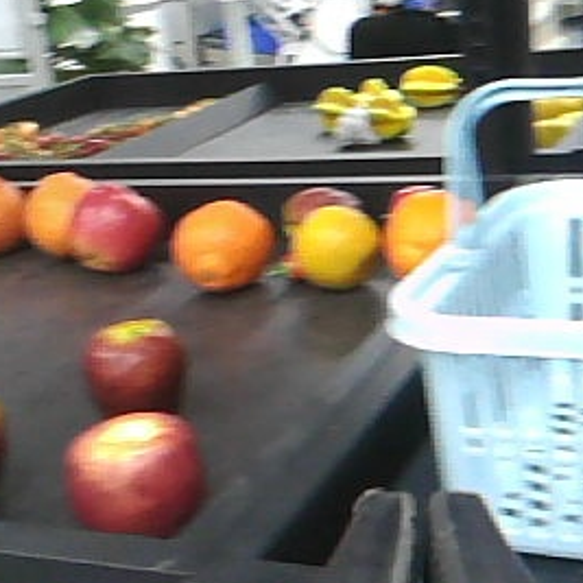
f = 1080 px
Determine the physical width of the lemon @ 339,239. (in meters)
The lemon @ 339,239: about 0.08 m.
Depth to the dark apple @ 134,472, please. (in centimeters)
Depth: 61 cm.
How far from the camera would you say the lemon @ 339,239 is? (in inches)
Roughly 40 in.
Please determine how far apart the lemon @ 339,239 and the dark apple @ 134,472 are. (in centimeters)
Roughly 44 cm in a straight line.
